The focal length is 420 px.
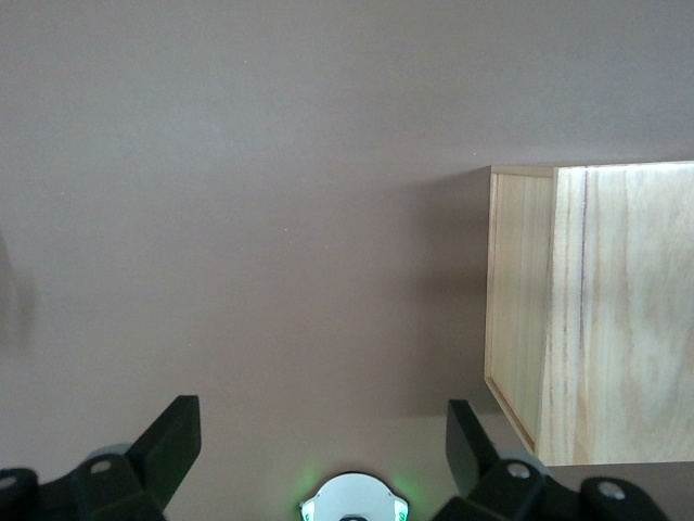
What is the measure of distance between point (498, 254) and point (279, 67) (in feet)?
1.343

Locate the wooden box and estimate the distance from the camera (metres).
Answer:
(607, 314), 0.443 metres

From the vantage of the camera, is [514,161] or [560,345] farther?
[514,161]

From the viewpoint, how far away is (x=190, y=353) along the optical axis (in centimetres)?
68.8

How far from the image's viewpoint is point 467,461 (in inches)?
4.90

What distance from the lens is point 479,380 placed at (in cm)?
69.2

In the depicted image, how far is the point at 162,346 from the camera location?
0.685m

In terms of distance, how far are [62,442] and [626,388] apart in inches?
34.24

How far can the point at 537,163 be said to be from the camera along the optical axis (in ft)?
2.008

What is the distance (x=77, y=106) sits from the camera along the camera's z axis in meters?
0.601

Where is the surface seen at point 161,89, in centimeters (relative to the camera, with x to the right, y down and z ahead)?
(-27.0, -25.0, 59.4)

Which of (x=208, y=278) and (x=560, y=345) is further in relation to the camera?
(x=208, y=278)

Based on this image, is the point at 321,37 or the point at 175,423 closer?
the point at 175,423

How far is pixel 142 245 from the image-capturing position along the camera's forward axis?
64.7cm

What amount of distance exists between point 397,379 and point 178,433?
59.4 cm

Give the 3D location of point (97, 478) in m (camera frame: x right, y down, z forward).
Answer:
(-0.060, 0.051, 0.099)

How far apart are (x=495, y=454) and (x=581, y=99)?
0.627 meters

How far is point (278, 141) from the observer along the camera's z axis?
609 mm
